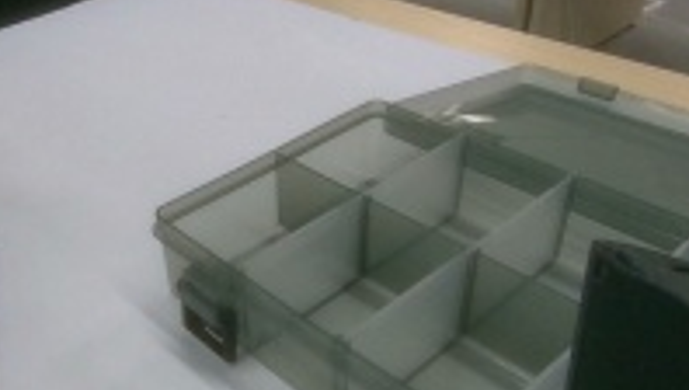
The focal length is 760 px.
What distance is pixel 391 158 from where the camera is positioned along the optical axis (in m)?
0.367

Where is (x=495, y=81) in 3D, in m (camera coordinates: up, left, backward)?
(0.060, -0.079, -0.431)

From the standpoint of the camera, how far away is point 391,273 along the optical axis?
0.976 feet

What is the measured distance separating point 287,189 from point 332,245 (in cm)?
4.3

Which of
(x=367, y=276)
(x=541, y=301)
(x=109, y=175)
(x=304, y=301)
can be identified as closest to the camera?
(x=541, y=301)

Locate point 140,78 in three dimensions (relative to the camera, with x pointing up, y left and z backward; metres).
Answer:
(0.075, 0.130, -0.473)

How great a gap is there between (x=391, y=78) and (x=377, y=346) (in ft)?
0.854

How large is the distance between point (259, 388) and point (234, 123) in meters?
0.198

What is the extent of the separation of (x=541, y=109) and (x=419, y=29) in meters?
0.187

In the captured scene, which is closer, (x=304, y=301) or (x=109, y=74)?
(x=304, y=301)

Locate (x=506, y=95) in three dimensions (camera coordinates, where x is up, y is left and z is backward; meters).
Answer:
(0.053, -0.084, -0.428)

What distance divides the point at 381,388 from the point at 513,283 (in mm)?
65

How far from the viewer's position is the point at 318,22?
0.547 m

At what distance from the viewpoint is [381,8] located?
625 mm

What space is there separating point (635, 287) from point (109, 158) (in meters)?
0.346

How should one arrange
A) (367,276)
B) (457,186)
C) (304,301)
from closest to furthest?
(304,301) < (367,276) < (457,186)

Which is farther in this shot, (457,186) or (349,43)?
(349,43)

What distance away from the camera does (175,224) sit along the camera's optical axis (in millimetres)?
284

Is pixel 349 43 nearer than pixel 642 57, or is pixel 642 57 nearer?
pixel 349 43

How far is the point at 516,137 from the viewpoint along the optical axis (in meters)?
0.403

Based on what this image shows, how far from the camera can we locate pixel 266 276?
0.265 metres

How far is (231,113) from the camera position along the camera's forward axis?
17.12 inches

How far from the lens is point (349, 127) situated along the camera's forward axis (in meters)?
0.345
